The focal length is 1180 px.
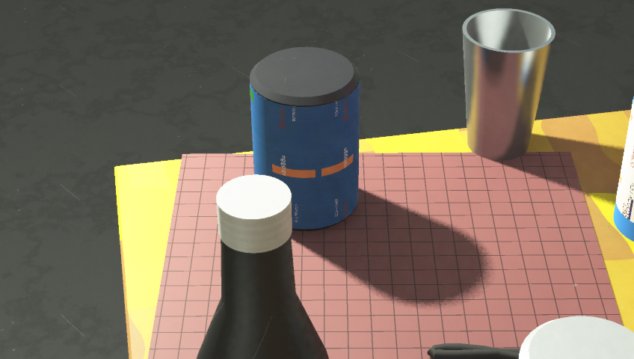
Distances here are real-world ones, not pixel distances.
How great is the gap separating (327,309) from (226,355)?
0.266 metres

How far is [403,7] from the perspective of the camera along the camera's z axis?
266.2cm

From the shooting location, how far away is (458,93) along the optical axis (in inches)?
93.03

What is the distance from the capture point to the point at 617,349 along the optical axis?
557 millimetres

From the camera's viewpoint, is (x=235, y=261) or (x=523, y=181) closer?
(x=235, y=261)

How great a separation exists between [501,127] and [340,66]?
0.150 m

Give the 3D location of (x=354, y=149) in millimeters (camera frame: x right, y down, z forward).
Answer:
(26, -21, 810)

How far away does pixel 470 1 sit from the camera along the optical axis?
2.685 m

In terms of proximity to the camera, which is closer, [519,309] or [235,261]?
[235,261]

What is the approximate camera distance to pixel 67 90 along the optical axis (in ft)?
7.826

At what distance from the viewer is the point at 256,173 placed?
2.702 feet

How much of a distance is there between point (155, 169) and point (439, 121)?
1.434 meters

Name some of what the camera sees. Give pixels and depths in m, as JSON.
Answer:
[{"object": "cup", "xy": [504, 78], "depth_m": 0.847}]

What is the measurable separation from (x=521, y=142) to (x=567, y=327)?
1.111ft

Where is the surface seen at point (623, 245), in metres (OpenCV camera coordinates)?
(0.211, 0.046, 0.815)

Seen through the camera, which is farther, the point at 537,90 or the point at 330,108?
the point at 537,90

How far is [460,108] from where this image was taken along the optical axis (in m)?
2.317

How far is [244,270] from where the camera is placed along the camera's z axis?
47.8 centimetres
